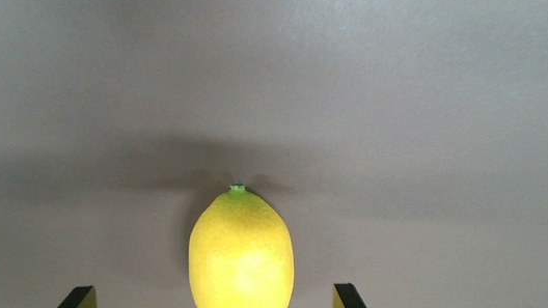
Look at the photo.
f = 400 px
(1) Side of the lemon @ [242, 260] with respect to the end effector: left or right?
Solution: Right.
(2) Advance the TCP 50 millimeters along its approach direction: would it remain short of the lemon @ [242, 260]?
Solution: No.
